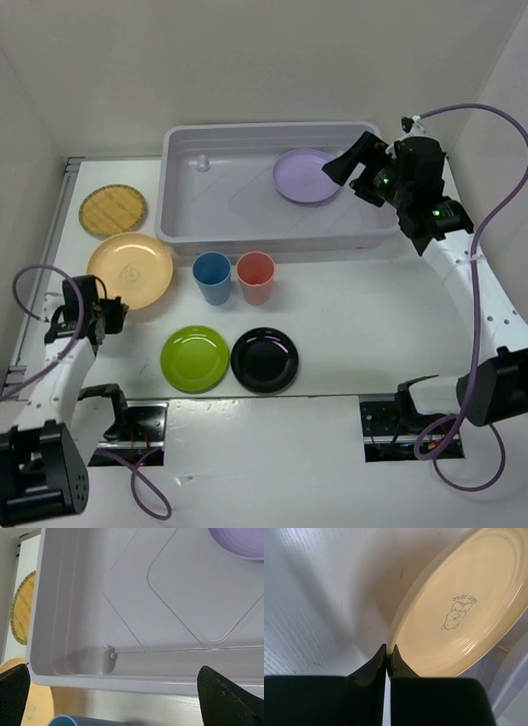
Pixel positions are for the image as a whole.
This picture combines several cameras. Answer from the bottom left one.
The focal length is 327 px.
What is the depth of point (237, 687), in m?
0.115
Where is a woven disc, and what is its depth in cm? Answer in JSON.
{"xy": [23, 607], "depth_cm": 78.9}
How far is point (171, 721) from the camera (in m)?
0.480
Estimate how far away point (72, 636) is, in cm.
61.8
